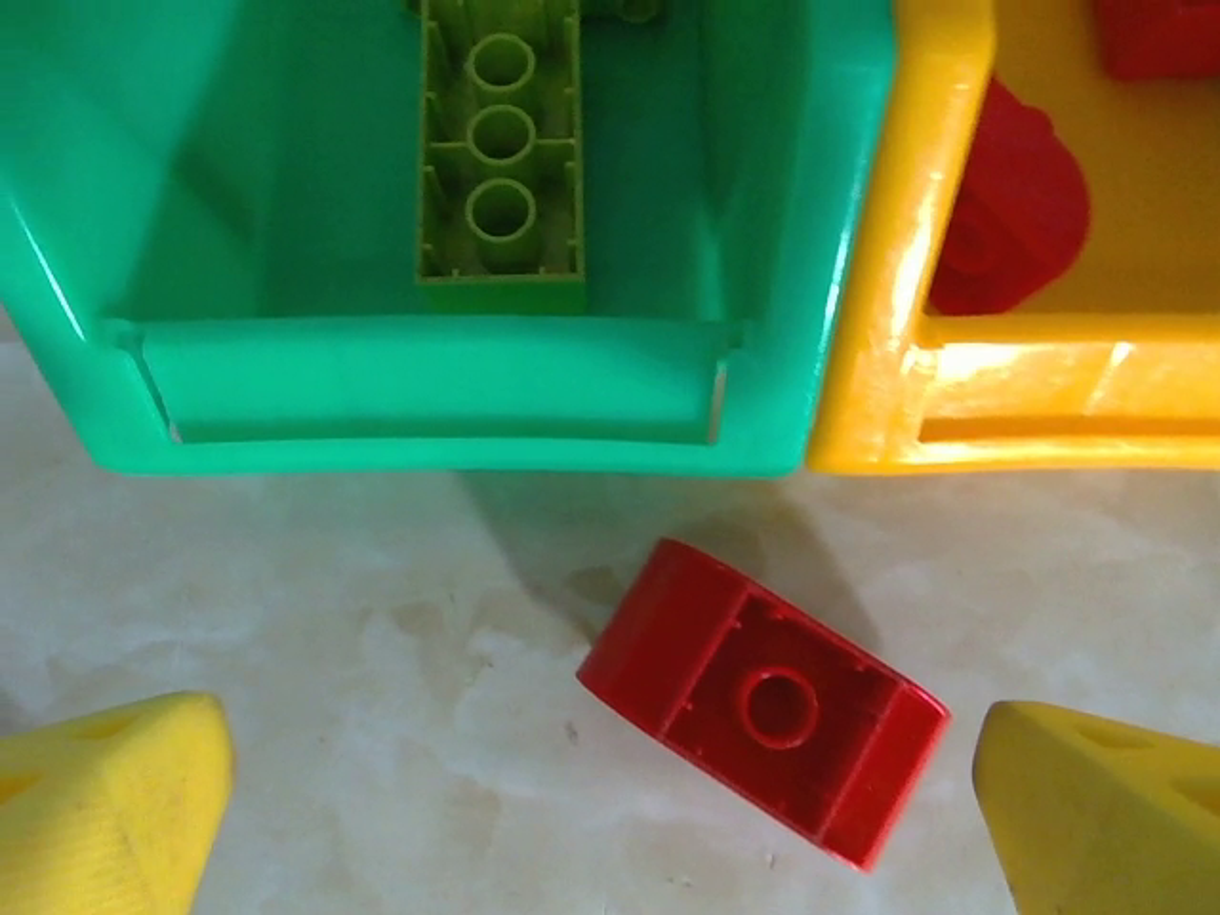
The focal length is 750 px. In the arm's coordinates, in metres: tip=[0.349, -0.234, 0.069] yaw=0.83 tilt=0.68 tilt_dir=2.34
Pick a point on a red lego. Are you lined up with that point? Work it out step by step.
Red lego: at (710, 662)
Where the gripper would land if it went straight down: (591, 707)
Offset right in the image ~ 0.019 m
Offset up in the image ~ 0.008 m
Image right, in the arm's axes = (cos(yaw), sin(yaw)) = (cos(0.83), sin(0.83)) = (0.675, 0.738)
Image up, in the arm's axes = (-sin(yaw), cos(yaw)) = (-0.738, 0.675)
Move = offset right * image right + offset up * image up = 0.019 * (0.675, 0.738) + 0.008 * (-0.738, 0.675) = (0.007, 0.019) m
New position = tip + move = (0.349, -0.234) + (0.007, 0.019) = (0.356, -0.215) m
Distance to move = sqrt(0.007**2 + 0.019**2) = 0.02025 m
Lined up (within 0.02 m)? 0.02025 >= 0.02, so no
